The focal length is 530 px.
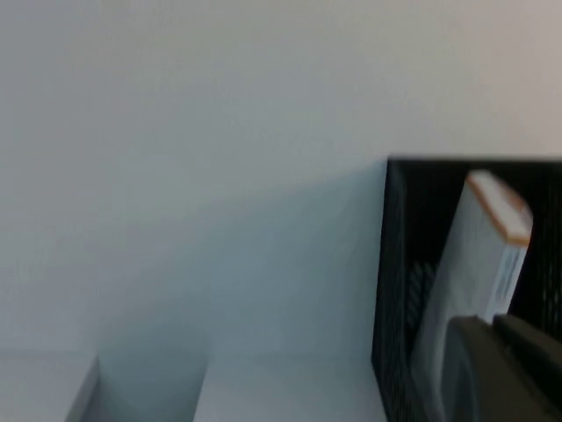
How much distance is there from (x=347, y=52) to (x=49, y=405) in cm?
42.8

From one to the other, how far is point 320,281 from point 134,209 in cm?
20.5

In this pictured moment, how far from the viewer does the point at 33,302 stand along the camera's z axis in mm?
553

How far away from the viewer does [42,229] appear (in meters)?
0.522

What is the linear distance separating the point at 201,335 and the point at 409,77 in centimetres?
34.1

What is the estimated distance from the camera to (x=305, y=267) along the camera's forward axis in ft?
1.834

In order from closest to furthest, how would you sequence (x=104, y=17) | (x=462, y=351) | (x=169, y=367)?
1. (x=462, y=351)
2. (x=104, y=17)
3. (x=169, y=367)

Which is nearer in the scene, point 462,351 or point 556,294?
point 462,351

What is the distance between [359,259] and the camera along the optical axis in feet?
1.841

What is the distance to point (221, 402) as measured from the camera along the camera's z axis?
0.534 metres

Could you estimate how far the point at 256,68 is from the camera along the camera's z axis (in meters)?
0.476

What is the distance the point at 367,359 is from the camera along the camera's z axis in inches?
23.85

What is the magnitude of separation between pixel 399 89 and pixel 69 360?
0.435 metres

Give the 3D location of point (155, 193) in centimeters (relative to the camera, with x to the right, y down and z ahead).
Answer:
(-11.8, -2.8, 51.7)

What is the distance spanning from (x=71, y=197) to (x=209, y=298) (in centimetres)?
17.2

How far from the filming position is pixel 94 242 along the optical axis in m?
0.532

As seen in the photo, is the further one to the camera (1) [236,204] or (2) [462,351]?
(1) [236,204]

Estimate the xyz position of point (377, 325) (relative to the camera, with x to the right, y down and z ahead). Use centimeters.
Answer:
(10.5, 10.8, 56.3)

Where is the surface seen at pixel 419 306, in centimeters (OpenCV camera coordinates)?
(14.6, 8.6, 55.3)

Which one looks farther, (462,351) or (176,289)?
(176,289)

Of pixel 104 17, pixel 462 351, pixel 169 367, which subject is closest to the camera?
pixel 462 351

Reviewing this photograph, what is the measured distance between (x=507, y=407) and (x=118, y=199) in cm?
48.1

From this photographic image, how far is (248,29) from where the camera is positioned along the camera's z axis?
0.464 m
